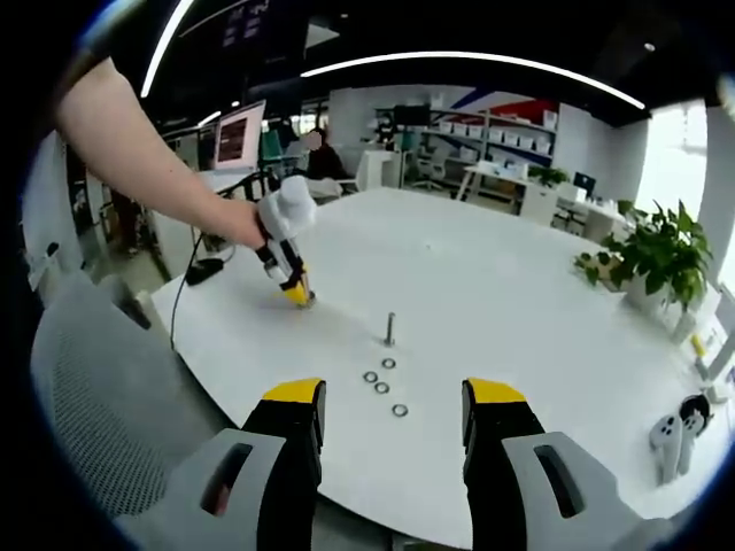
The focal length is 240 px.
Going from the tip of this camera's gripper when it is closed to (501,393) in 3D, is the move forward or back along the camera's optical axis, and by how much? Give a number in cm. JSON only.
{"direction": "back", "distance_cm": 4.4}

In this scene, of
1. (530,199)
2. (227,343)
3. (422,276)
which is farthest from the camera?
(530,199)

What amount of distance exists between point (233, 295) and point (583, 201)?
3.416 metres

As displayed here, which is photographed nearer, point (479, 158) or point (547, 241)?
point (547, 241)

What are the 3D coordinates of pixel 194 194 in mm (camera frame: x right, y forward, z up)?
(-225, 214, 96)

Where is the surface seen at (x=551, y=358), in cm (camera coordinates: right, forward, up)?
(28.6, 32.2, -14.1)

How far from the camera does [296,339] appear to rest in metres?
0.352

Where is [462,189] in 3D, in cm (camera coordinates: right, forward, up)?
(107.8, 304.1, 115.8)

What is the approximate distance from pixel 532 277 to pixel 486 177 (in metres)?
4.828

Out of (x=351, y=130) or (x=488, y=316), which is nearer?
(x=488, y=316)

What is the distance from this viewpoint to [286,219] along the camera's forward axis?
29.4 centimetres

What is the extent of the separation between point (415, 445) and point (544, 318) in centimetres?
36.1

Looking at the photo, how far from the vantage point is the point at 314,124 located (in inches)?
223.79

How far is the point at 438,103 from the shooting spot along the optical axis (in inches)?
179.58

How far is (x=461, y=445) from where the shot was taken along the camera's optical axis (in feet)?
0.720

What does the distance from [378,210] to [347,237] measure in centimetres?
26.6

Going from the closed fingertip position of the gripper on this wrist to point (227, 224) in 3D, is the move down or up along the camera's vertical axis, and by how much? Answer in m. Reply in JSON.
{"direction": "up", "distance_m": 0.121}

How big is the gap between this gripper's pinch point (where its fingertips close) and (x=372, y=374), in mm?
198

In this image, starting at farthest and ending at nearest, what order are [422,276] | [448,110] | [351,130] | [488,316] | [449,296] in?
[351,130]
[448,110]
[422,276]
[449,296]
[488,316]

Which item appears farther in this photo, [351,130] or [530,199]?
[351,130]

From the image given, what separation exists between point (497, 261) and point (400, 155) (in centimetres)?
400.4

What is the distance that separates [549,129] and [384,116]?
3919 millimetres

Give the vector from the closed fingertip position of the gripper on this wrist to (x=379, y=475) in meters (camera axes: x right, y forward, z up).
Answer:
(-0.015, 0.063, -0.155)

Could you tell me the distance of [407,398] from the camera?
0.912ft

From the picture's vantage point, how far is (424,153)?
516.6 centimetres

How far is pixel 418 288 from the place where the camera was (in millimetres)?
481

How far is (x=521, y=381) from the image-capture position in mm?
291
